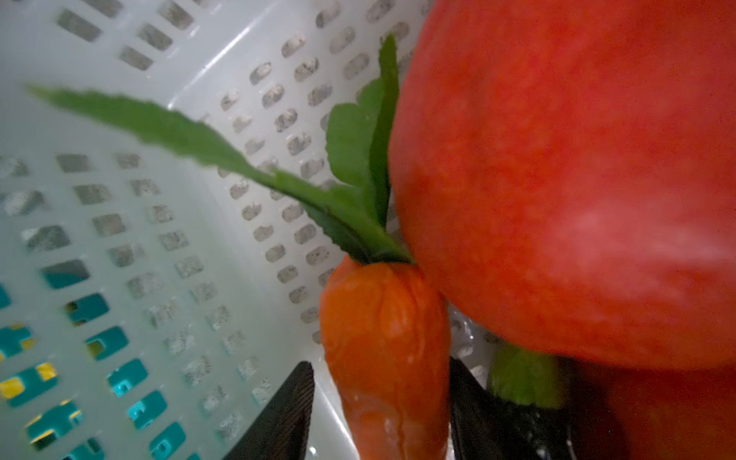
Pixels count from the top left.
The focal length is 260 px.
Depth of the surface at (179, 63) from the viewer?
9.1 cm or so.
Depth of the surface at (381, 29) from the viewer?
8.8 cm or so.
Depth of the surface at (191, 37) from the viewer?
8.7 cm or so.
